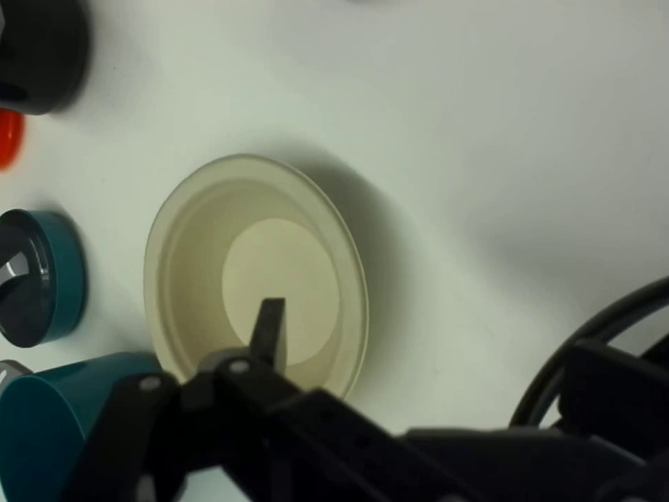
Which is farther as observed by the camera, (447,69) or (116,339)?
(116,339)

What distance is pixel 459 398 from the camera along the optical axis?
0.258 metres

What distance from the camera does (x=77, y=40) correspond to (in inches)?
15.02

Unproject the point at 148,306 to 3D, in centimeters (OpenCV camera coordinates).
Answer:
(-11.8, 3.5, 31.9)

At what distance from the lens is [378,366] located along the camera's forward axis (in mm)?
281

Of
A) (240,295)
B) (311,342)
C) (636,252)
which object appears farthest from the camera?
(240,295)

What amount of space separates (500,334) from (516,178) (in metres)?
0.074

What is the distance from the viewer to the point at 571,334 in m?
0.154

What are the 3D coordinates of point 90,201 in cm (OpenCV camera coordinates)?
(-19.6, -4.0, 40.6)

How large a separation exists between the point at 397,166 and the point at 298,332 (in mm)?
114

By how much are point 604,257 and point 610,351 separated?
99 millimetres

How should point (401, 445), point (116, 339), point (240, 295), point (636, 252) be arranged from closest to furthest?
point (401, 445)
point (636, 252)
point (240, 295)
point (116, 339)

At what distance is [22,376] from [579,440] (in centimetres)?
33.3

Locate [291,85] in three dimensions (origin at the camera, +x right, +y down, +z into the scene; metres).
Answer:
(-0.025, -0.097, 0.298)

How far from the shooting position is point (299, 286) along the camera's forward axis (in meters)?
0.302

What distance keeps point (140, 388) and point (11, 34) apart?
340 millimetres

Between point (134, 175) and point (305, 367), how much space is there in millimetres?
196

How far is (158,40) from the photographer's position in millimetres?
352

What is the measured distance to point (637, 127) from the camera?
0.212 m

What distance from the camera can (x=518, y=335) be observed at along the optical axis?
0.793 ft

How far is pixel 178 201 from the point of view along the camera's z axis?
300mm

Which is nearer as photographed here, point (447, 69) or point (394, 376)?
point (447, 69)
